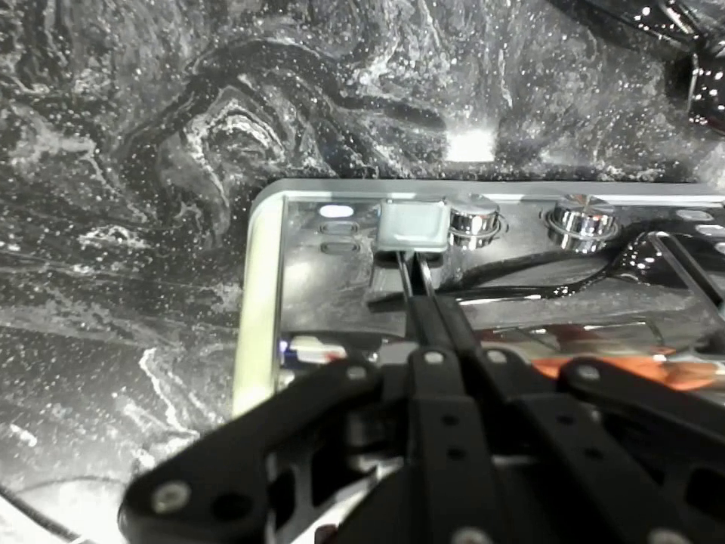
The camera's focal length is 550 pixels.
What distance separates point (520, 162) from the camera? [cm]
around 32.4 cm
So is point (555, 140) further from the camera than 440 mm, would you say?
no
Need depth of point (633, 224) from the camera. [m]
around 0.291 m
